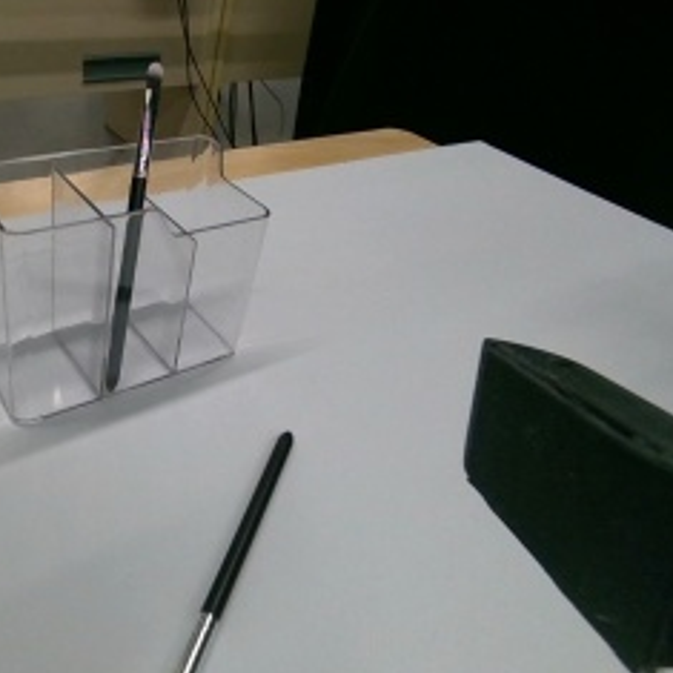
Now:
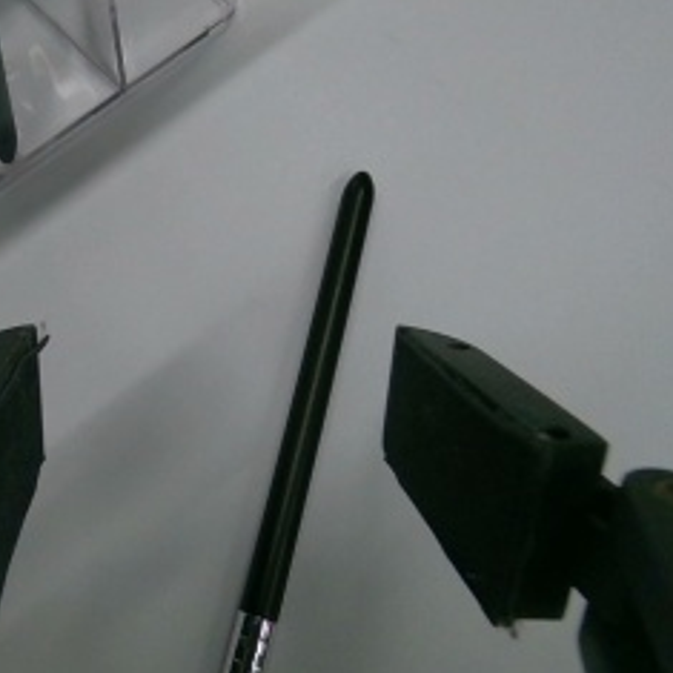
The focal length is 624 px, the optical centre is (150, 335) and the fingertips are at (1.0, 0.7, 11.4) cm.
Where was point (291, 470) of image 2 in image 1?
[237, 550]
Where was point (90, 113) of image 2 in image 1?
[153, 380]
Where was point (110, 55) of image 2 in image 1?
[171, 358]
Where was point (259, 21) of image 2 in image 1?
[247, 359]
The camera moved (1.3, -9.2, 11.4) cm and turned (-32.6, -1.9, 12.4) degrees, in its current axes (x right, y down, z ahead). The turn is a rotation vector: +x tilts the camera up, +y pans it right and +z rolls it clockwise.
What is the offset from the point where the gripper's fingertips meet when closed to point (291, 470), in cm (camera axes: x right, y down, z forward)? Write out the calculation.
Match in image 1: (237, 550)
Lens distortion: small
With the camera's turn undone = (237, 550) rotated by (32.6, 1.9, -12.4) degrees = (261, 161)
Disparity in y = 161 - 470 = -309 px
Pixels from centre = 161 - 335 = -174 px
Depth = (focal length * move down - pixels from centre * move ahead) / disparity = (624 * (-9.2) - (-174) * 11.4) / (-309) = (-5740.8 - (-1983.6)) / (-309) = -3757.2 / (-309) = 12.2 cm
Right of the camera = (x - centre x) * depth / focal length = (291 - 150) * 12.2 / 624 = 2.8 cm
Down from the camera = (y - centre y) * depth / focal length = (470 - 335) * 12.2 / 624 = 2.6 cm
From the fingertips = (right, down, depth) - fingertips = (2.8, 2.6, 12.2) - (1.0, 0.7, 11.4) = (1.8, 1.9, 0.8) cm
If I closed now, would that point be between the fingertips? no
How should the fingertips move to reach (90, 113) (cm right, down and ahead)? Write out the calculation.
Match in image 1: (153, 380)
Lens distortion: small
With the camera's turn undone = (153, 380) rotated by (32.6, 1.9, -12.4) degrees = (144, -5)
Disparity in y = -5 - 113 = -118 px
Pixels from centre = -5 - 335 = -340 px
Depth = (focal length * move down - pixels from centre * move ahead) / disparity = (624 * (-9.2) - (-340) * 11.4) / (-118) = (-5740.8 - (-3876)) / (-118) = -1864.8 / (-118) = 15.8 cm
Right of the camera = (x - centre x) * depth / focal length = (90 - 150) * 15.8 / 624 = -1.5 cm
Down from the camera = (y - centre y) * depth / focal length = (113 - 335) * 15.8 / 624 = -5.6 cm
From the fingertips = (right, down, depth) - fingertips = (-1.5, -5.6, 15.8) - (1.0, 0.7, 11.4) = (-2.5, -6.3, 4.4) cm
If I closed now, would that point be between the fingertips? no
